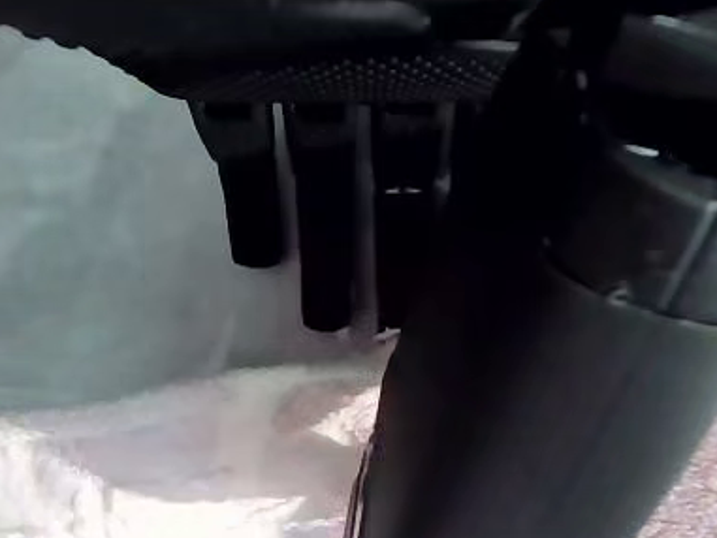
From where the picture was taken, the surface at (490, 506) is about 0.067 metres away.
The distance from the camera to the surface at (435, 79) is 0.069 metres.
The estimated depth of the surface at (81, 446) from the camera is 0.139 metres.
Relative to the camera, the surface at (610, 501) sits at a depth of 0.061 metres.
